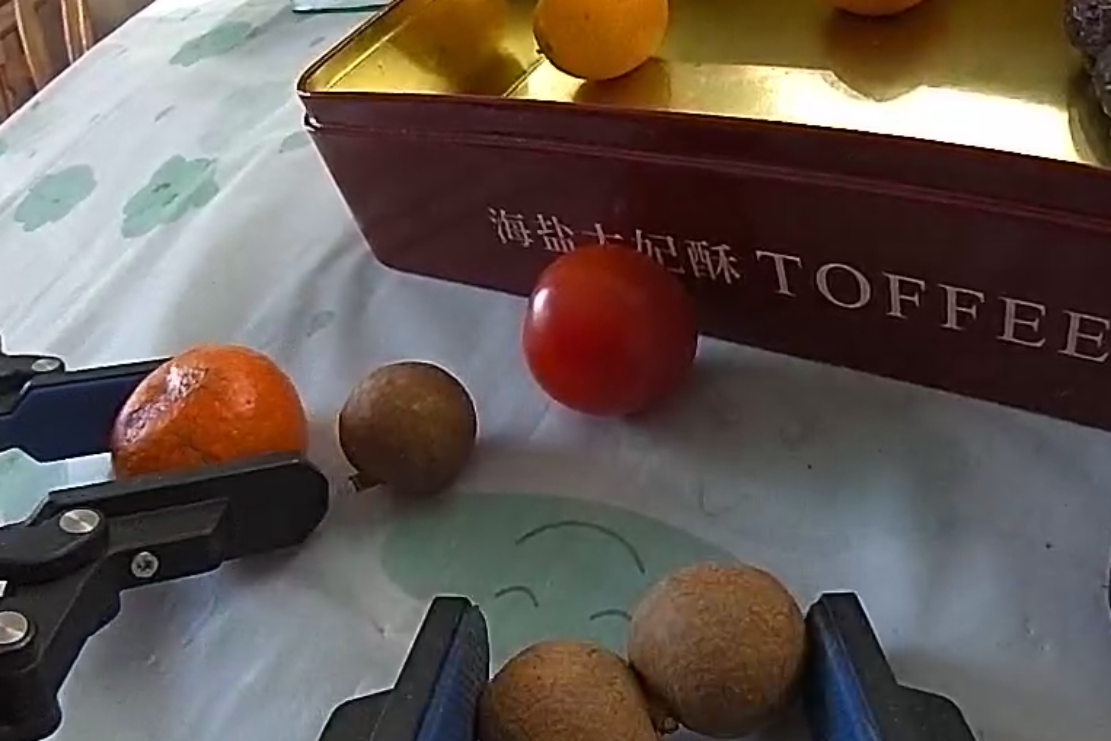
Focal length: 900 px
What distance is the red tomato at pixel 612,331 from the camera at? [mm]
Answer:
152 mm
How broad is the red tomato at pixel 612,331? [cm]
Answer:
3.1 cm
